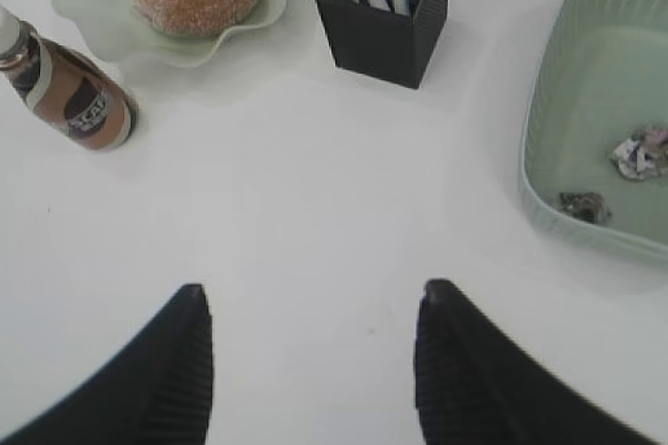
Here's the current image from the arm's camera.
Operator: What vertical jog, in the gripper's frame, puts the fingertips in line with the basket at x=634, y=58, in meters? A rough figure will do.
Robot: 0.05 meters down
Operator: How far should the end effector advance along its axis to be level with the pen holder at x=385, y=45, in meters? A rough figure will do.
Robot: approximately 0.35 meters
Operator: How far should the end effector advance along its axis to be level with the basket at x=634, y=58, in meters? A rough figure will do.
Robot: approximately 0.36 meters
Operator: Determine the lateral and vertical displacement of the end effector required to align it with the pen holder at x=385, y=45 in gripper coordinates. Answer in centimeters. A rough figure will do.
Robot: 6 centimeters to the right; 4 centimeters down
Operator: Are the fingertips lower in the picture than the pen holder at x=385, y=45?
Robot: yes
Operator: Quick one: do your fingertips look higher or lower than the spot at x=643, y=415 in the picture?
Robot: higher
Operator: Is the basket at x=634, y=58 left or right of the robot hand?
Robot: right
